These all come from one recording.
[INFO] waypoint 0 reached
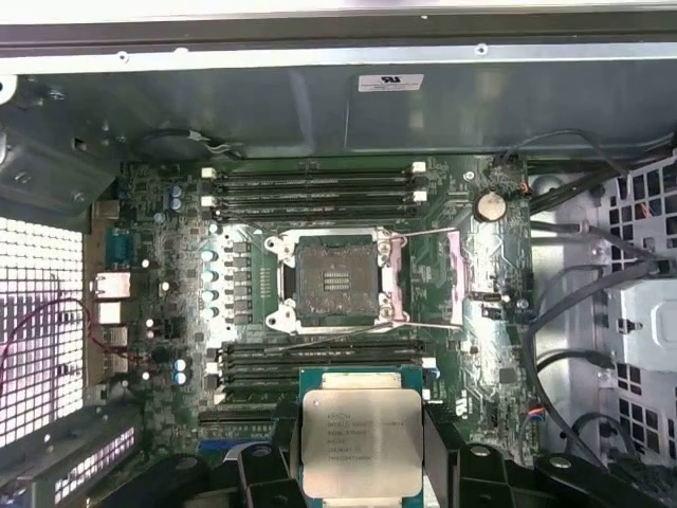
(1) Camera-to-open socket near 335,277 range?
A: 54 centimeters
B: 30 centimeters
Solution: B
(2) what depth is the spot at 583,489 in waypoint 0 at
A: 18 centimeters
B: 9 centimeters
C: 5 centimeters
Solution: B
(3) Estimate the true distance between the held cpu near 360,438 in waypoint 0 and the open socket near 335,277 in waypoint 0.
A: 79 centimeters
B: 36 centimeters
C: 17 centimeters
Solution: C
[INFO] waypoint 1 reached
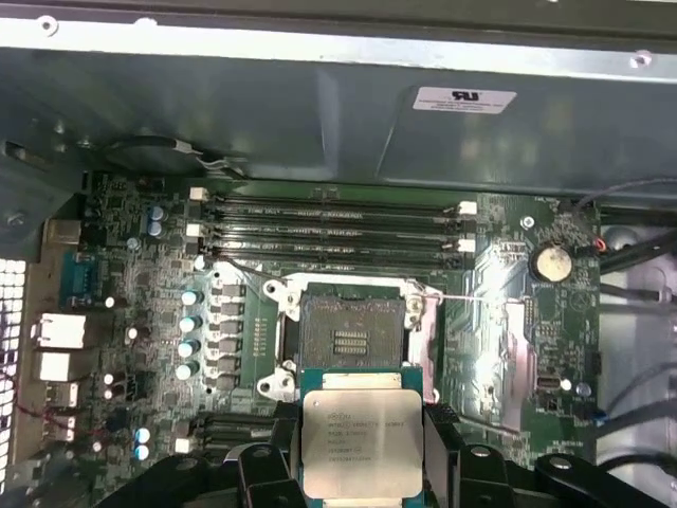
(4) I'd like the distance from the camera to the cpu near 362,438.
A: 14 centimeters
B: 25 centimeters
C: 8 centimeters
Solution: A
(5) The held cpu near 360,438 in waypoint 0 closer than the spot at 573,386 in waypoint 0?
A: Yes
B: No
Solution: A
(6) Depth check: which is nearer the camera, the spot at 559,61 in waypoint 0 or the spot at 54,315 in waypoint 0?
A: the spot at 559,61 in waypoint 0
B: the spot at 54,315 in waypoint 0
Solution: A
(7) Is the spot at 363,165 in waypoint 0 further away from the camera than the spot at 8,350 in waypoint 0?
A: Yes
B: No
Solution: A
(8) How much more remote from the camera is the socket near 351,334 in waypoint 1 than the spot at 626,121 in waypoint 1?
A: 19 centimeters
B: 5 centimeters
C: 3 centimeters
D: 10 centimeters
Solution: D
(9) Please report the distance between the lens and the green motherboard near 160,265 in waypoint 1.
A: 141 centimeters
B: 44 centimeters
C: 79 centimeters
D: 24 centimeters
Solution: D
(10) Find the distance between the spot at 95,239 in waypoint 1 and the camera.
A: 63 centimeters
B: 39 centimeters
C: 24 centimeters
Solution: C
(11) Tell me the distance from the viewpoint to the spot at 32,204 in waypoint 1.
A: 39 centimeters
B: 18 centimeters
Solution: B
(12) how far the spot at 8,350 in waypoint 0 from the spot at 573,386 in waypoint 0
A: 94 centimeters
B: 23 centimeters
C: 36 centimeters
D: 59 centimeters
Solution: C
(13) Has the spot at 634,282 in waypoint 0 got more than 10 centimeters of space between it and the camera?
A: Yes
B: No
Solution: A
